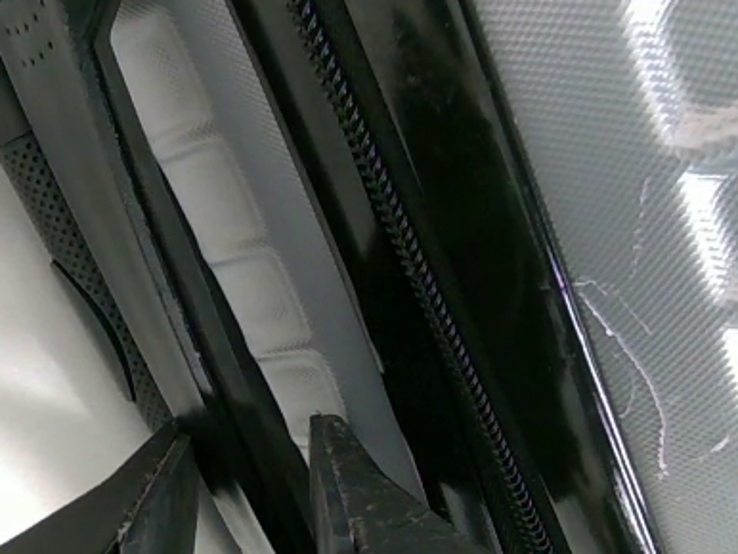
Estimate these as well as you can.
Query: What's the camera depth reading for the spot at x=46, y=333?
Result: about 7.3 inches
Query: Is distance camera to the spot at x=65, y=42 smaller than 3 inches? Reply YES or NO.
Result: NO
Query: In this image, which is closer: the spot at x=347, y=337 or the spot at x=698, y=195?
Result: the spot at x=698, y=195
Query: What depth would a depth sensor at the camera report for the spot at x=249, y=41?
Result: about 4.3 inches
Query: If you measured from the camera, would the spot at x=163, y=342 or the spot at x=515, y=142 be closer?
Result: the spot at x=515, y=142
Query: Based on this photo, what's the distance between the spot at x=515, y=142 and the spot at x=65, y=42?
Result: about 2.7 inches
